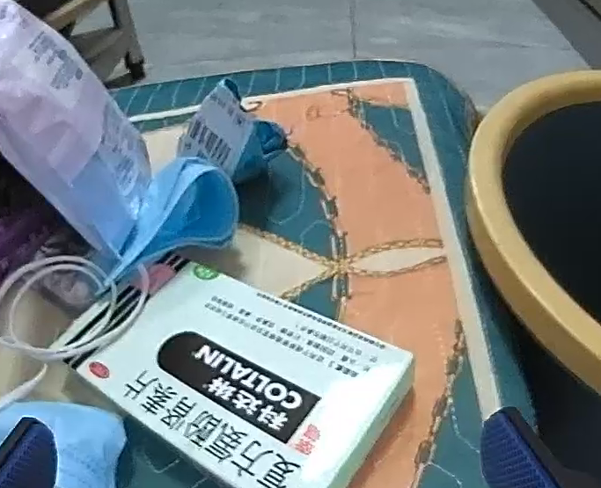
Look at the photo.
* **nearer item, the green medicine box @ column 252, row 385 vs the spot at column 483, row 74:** The green medicine box @ column 252, row 385.
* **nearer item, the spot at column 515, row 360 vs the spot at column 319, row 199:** The spot at column 515, row 360.
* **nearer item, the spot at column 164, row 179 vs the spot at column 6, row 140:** The spot at column 6, row 140.
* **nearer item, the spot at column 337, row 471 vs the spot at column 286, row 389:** The spot at column 337, row 471.
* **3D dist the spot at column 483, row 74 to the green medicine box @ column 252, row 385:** 83.8 cm.
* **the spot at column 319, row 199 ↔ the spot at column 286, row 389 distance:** 12.7 cm.
